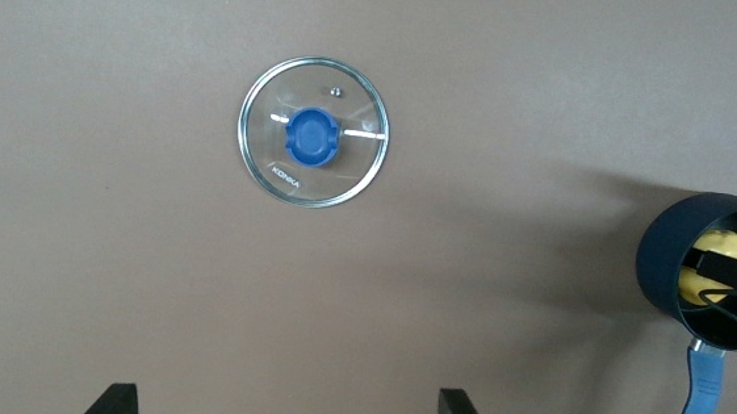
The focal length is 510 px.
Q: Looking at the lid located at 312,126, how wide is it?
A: 0.171 meters
